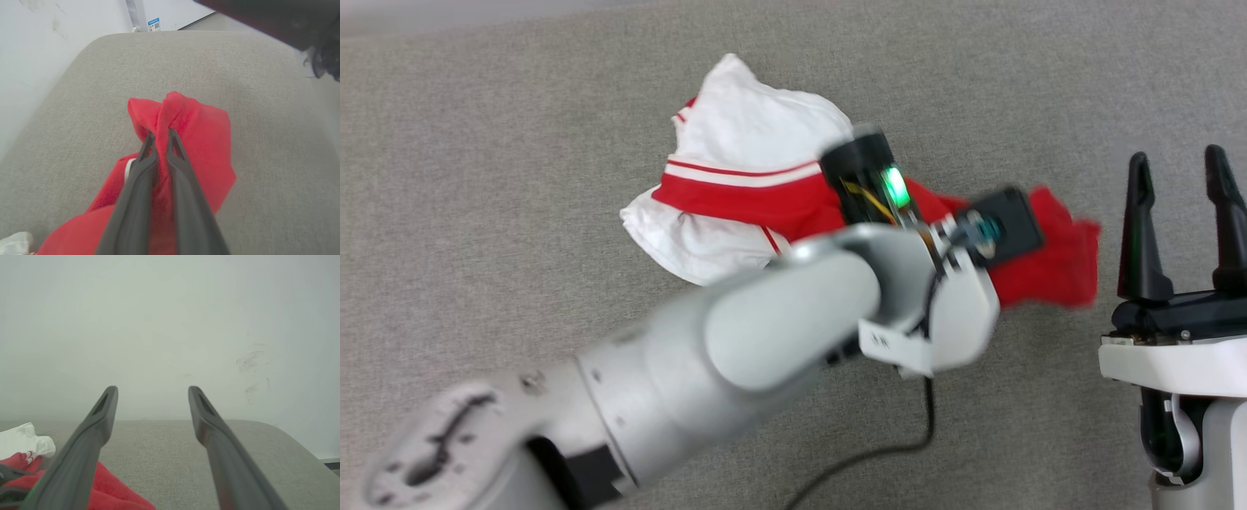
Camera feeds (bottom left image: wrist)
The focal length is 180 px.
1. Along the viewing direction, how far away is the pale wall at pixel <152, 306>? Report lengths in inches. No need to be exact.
19in
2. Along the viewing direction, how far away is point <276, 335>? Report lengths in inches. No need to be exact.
22in
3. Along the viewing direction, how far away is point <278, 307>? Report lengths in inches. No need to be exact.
21in
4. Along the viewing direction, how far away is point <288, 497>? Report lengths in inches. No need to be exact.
10in
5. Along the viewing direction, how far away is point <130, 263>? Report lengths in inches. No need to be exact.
18in
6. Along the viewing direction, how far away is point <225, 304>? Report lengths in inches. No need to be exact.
20in
